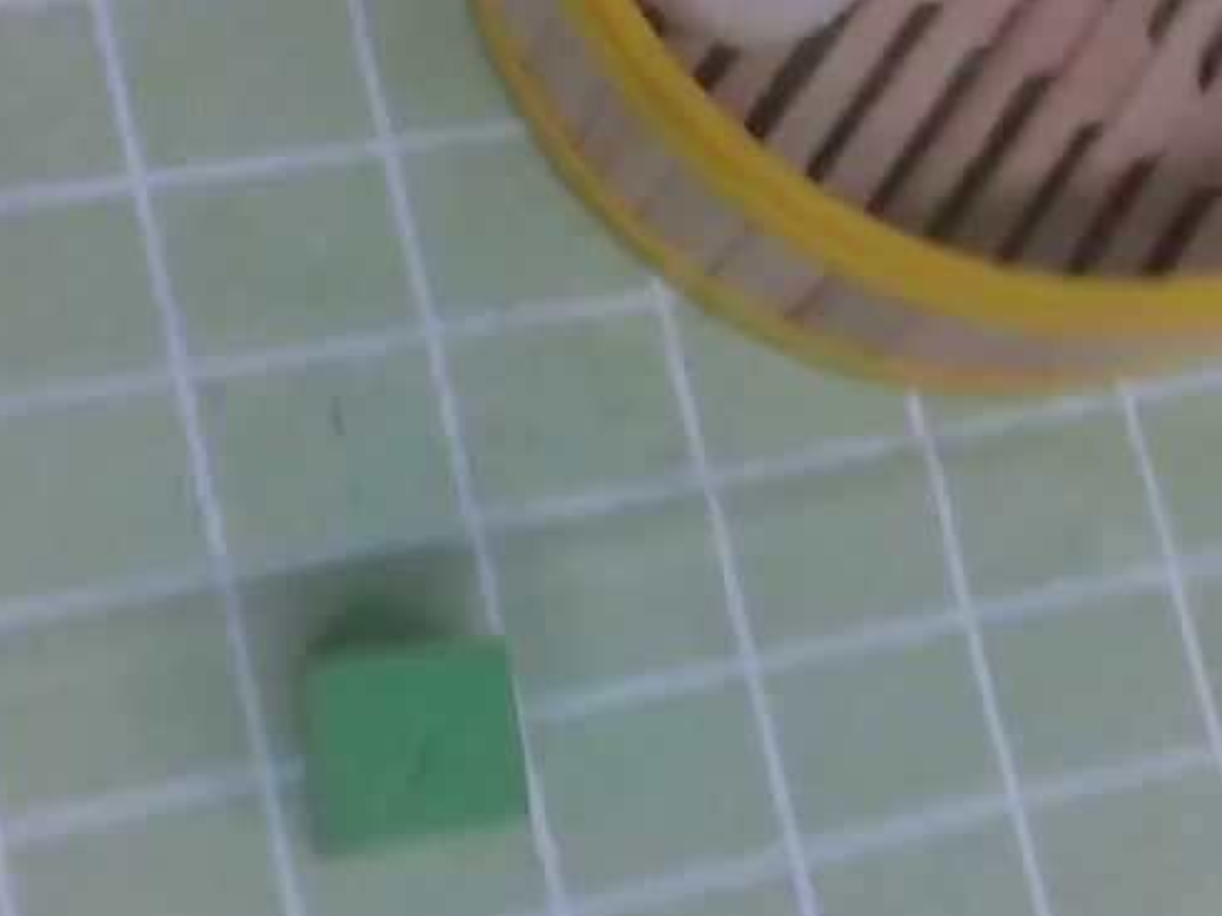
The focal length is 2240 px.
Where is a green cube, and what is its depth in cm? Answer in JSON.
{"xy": [411, 705], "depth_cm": 39.7}
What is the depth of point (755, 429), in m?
0.461
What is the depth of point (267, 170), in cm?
44.6
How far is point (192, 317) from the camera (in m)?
0.436
